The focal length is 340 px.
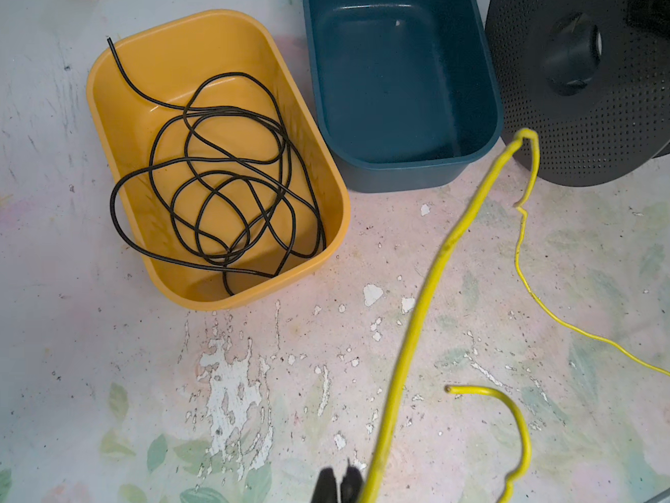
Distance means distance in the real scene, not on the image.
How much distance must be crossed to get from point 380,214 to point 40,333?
32.9 cm

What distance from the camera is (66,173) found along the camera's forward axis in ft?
1.150

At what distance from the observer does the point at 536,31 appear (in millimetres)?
302

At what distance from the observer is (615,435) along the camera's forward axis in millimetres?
296

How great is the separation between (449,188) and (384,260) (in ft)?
0.338

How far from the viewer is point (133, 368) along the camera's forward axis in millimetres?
296

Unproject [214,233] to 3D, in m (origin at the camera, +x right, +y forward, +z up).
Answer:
(-0.117, 0.333, 0.014)

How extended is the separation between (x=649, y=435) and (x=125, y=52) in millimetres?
572

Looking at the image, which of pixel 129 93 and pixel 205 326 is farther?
pixel 129 93

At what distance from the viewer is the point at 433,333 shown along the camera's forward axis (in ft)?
1.038

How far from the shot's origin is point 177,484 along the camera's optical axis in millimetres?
269

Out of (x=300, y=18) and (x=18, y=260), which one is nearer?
(x=18, y=260)

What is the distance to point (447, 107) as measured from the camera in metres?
0.389

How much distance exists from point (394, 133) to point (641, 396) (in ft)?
1.106

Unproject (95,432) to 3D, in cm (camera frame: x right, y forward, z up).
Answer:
(-20.3, 28.0, -14.3)

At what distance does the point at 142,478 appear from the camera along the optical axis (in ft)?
0.886

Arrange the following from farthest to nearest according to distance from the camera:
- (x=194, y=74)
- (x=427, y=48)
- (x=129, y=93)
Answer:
(x=427, y=48) > (x=194, y=74) > (x=129, y=93)

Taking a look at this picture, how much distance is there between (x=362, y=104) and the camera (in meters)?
0.385

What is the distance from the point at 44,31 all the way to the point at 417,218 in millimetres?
449

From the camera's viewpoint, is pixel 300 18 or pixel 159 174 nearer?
pixel 159 174

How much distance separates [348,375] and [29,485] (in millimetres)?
275

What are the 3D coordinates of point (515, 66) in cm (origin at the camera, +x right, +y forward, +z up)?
(16.8, 33.2, 15.8)

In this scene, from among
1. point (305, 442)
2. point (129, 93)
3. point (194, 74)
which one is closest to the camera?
point (305, 442)
